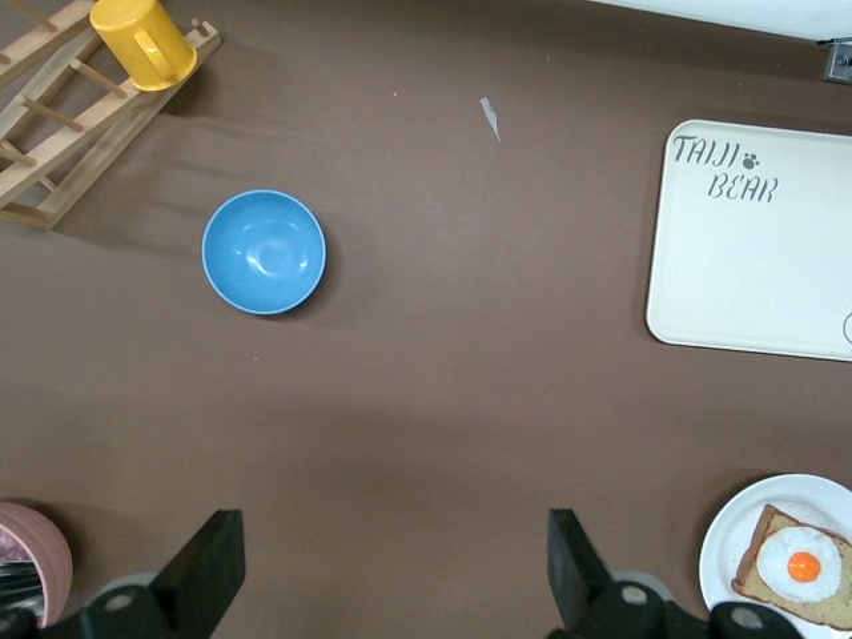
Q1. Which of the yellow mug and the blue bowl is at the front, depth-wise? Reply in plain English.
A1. It looks like the yellow mug is nearer.

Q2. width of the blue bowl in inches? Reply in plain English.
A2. Looks like 5.3 inches.

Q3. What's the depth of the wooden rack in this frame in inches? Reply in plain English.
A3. I'd estimate 20.7 inches.

